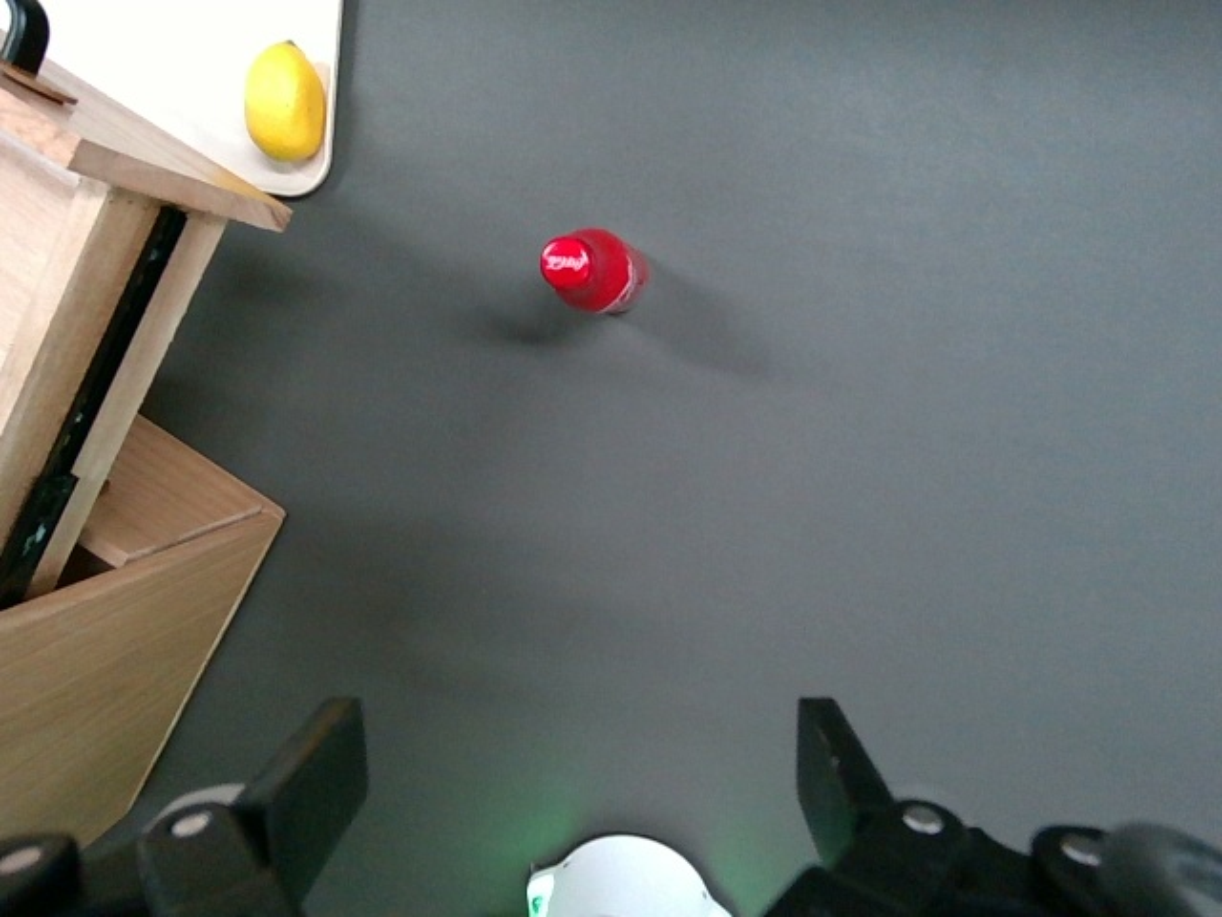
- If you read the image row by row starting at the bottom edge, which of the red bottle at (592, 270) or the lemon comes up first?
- the red bottle
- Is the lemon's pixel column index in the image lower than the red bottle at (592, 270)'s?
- yes
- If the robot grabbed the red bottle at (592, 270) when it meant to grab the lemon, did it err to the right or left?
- right
